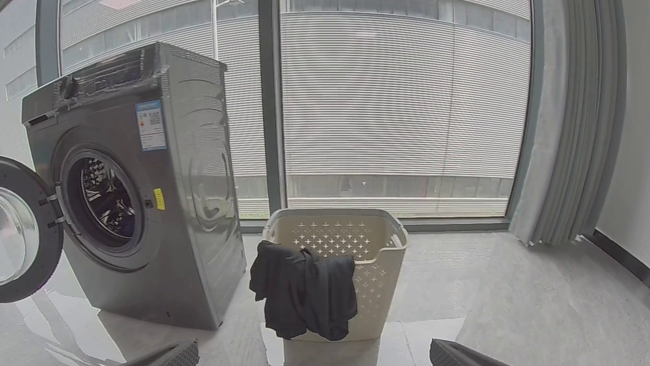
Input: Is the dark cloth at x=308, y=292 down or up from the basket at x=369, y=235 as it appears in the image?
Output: down
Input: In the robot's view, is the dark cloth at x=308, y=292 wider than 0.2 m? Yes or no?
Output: Yes.
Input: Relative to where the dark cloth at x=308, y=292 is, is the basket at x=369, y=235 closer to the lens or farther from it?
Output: farther
